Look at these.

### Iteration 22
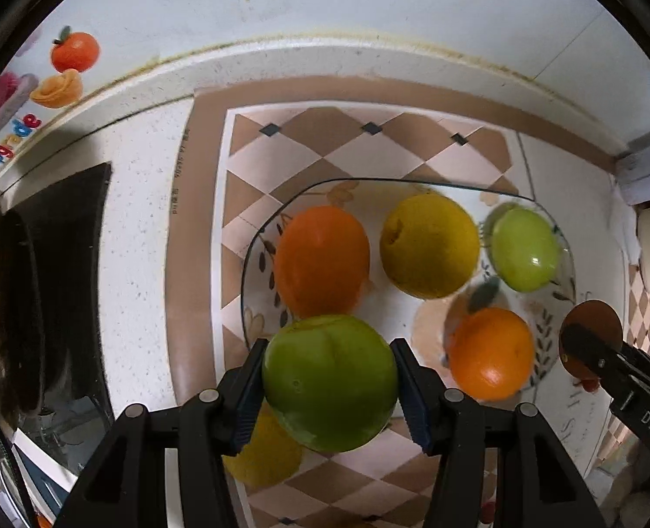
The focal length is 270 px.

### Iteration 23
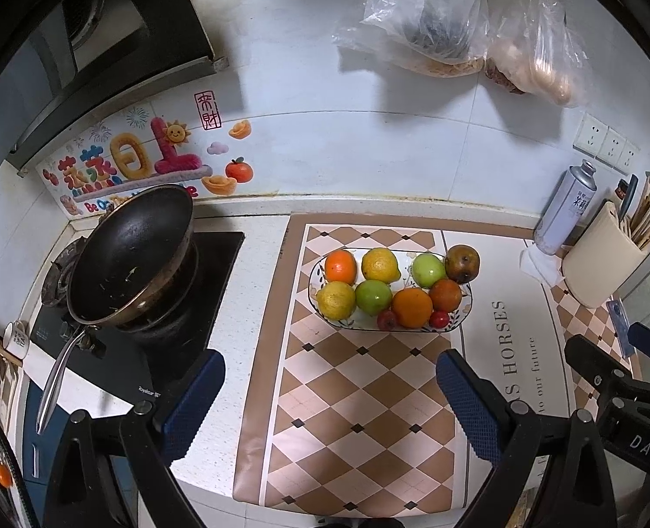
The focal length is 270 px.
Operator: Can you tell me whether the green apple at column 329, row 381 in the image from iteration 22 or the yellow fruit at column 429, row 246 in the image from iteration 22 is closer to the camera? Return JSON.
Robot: {"value": "green apple"}
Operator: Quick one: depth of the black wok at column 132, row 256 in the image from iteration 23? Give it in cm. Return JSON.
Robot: {"value_cm": 46.2}
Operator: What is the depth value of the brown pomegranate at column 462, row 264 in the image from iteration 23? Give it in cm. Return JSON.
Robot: {"value_cm": 38.1}
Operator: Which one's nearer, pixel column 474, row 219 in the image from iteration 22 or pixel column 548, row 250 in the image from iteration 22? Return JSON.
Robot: {"value": "pixel column 548, row 250 in the image from iteration 22"}
